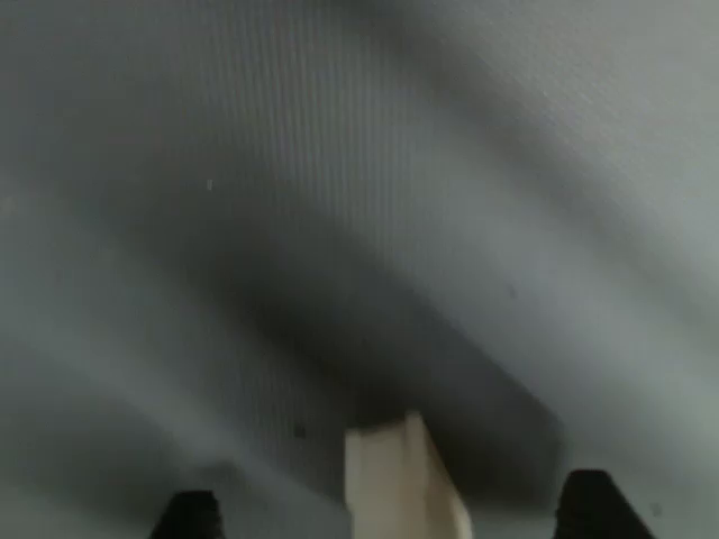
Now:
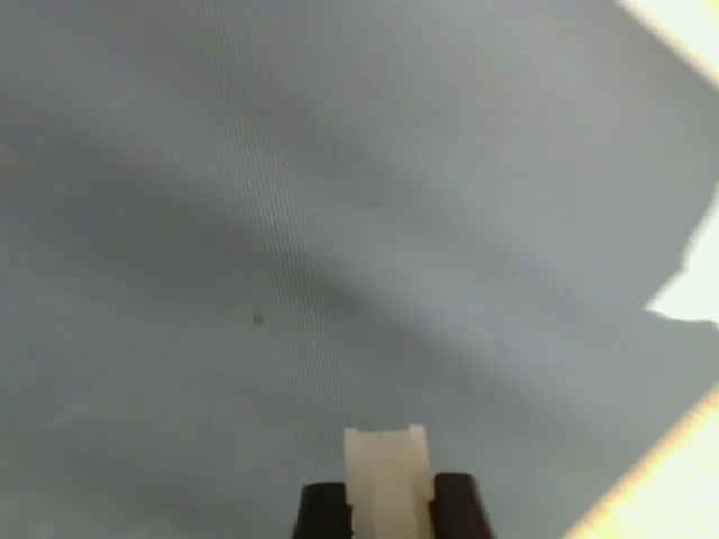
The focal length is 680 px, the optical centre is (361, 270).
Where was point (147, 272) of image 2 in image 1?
[138, 346]
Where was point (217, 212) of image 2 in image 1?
[265, 273]
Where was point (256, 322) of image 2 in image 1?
[301, 437]
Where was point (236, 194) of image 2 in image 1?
[303, 250]
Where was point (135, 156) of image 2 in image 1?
[135, 166]
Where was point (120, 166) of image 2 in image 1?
[107, 179]
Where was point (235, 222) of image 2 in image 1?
[293, 292]
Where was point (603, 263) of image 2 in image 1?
out of view
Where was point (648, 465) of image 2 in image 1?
out of view
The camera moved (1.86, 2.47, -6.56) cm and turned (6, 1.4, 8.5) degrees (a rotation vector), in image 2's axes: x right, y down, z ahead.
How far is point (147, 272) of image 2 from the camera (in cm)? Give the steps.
Match in image 1: (138, 346)
Lens distortion: small
Without the rotation = (138, 346) rotated by (-6, -1.4, -8.5) degrees = (134, 455)
Disparity in y = 455 - 272 = 183 px
Pixels from centre = 455 - 270 = 185 px
Depth = (focal length * move down - pixels from centre * move ahead) / disparity = (680 * 2.47 - 185 * (-6.56)) / 183 = (1679.6 - (-1213.6)) / 183 = 2893.2 / 183 = 15.8 cm
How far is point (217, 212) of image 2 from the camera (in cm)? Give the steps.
Match in image 1: (265, 273)
Lens distortion: small
Without the rotation = (265, 273) rotated by (-6, -1.4, -8.5) degrees = (254, 360)
Disparity in y = 360 - 212 = 148 px
Pixels from centre = 360 - 270 = 90 px
Depth = (focal length * move down - pixels from centre * move ahead) / disparity = (680 * 2.47 - 90 * (-6.56)) / 148 = (1679.6 - (-590.4)) / 148 = 2270 / 148 = 15.3 cm
